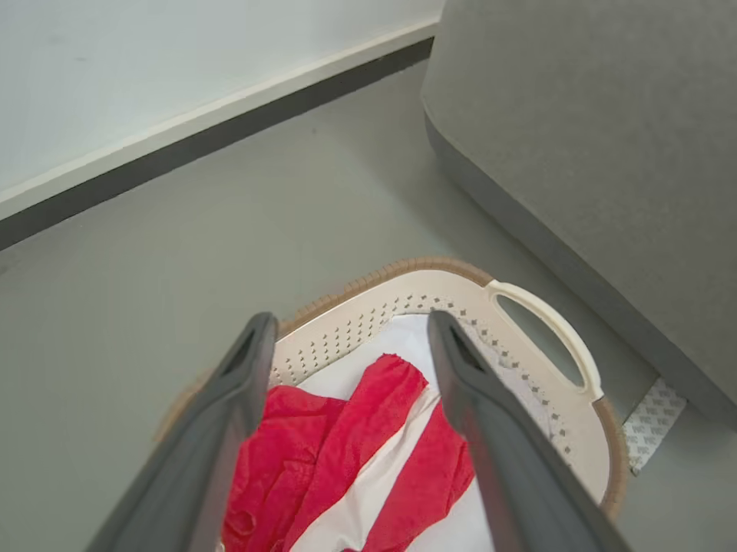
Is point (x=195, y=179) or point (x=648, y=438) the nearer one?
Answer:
point (x=648, y=438)
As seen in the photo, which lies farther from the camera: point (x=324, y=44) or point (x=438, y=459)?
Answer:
point (x=324, y=44)
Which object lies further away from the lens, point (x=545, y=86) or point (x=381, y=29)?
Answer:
point (x=381, y=29)
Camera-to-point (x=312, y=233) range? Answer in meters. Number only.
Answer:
0.494
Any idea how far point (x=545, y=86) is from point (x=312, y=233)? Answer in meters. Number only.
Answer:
0.296
